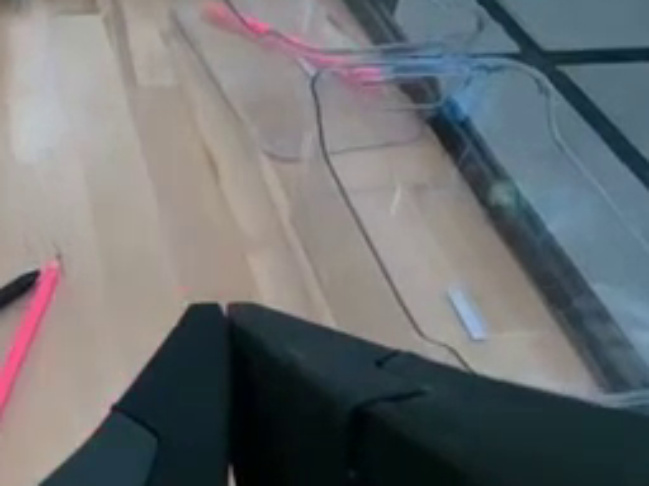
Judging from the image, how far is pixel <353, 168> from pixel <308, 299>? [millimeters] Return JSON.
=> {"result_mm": 144}
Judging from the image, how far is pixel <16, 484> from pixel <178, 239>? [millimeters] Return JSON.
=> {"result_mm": 205}
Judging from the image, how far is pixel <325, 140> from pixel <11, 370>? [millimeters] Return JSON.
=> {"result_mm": 324}
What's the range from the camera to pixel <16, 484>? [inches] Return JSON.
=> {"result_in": 16.0}
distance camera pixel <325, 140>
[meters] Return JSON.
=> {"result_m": 0.665}
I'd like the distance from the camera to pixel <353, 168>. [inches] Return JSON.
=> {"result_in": 25.6}
